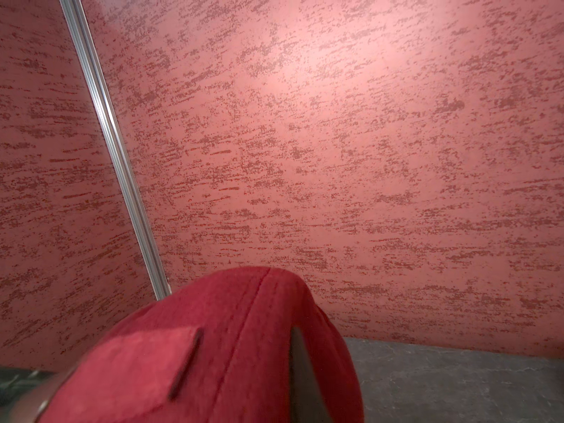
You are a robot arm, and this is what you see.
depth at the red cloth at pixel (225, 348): 3.2 inches.
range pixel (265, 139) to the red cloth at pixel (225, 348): 19.3 inches.
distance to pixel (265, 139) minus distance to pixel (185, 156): -4.3 inches.
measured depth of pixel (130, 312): 29.3 inches.
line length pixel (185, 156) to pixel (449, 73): 23.5 inches.
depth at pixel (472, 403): 16.0 inches.
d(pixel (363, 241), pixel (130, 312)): 28.3 inches.
